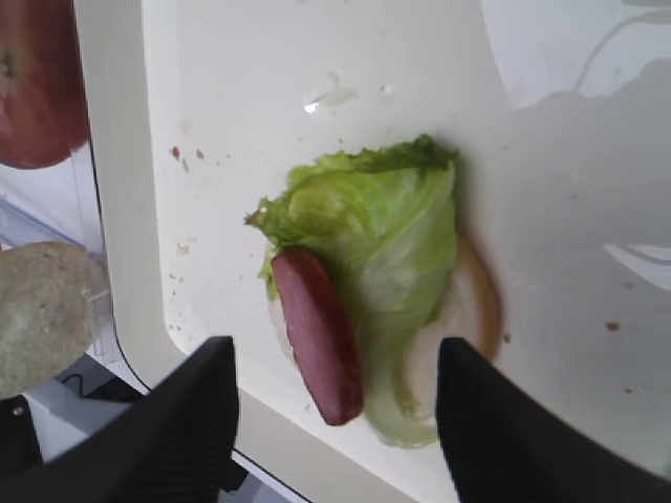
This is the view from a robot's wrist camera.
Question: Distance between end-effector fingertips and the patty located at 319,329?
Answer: 3.8 centimeters

